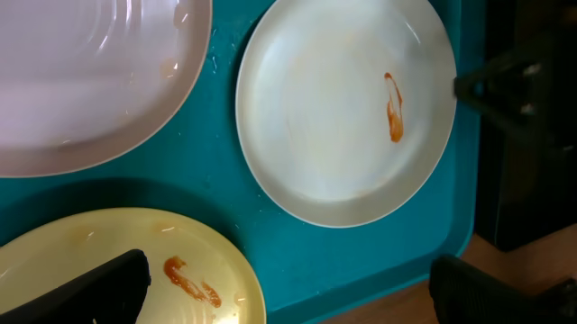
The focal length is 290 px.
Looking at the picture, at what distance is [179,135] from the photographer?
197 mm

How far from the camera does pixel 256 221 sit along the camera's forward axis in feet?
0.75

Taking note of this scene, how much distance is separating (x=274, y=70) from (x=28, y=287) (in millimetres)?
206

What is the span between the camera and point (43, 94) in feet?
0.54

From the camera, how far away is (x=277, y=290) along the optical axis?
251 mm

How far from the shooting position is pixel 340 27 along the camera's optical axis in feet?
0.71

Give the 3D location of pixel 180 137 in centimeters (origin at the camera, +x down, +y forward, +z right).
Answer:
(-1.7, 19.7, -7.4)

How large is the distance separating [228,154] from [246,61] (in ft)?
0.21

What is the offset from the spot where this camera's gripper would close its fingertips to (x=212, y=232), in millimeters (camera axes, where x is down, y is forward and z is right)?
(15, 106, -53)

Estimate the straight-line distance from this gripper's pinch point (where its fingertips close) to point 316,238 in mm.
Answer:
163

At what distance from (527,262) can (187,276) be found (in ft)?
1.40

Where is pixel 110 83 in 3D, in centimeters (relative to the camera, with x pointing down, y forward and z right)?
(-4.8, 17.4, -10.8)

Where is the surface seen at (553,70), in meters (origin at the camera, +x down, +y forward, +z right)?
(-0.047, 0.149, 0.136)

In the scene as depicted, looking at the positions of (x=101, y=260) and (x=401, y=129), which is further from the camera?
(x=401, y=129)

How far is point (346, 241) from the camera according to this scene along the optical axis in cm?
26.5

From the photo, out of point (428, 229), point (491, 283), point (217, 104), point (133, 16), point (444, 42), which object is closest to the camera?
point (491, 283)

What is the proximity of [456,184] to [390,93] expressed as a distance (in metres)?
0.13

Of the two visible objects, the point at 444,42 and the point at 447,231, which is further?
the point at 447,231

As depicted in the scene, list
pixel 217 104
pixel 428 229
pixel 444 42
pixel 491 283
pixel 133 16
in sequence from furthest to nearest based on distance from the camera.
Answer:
pixel 428 229
pixel 444 42
pixel 217 104
pixel 133 16
pixel 491 283

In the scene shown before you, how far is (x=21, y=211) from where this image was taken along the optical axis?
0.566 ft

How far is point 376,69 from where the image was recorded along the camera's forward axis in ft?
0.77

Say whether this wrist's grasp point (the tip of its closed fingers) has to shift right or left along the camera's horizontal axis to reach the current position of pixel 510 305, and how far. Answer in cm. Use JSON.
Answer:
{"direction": "right", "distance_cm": 4.9}

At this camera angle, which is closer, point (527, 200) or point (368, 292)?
point (368, 292)

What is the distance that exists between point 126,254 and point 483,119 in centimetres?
29.9

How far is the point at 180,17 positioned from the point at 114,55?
4.5 centimetres

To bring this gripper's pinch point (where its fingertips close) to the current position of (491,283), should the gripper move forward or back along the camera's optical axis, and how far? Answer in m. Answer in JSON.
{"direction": "back", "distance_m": 0.024}

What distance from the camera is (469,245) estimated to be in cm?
32.9
